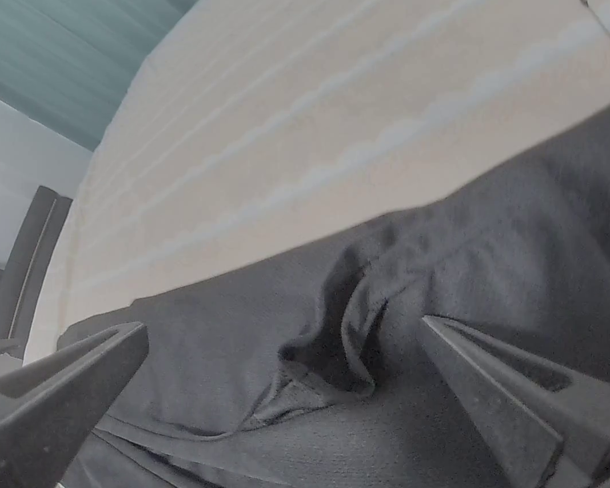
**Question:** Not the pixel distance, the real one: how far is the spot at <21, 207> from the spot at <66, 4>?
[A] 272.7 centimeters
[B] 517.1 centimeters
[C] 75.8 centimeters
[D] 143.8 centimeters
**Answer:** D

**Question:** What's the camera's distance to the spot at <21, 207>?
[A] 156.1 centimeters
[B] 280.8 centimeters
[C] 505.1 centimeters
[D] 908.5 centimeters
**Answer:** A

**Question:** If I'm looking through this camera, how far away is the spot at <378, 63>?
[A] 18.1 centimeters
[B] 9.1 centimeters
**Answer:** A

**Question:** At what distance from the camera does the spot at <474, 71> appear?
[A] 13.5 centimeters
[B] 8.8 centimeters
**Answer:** A

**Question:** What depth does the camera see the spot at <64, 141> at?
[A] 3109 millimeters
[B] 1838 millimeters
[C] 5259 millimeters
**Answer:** B

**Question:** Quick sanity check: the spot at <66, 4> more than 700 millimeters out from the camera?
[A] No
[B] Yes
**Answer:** B

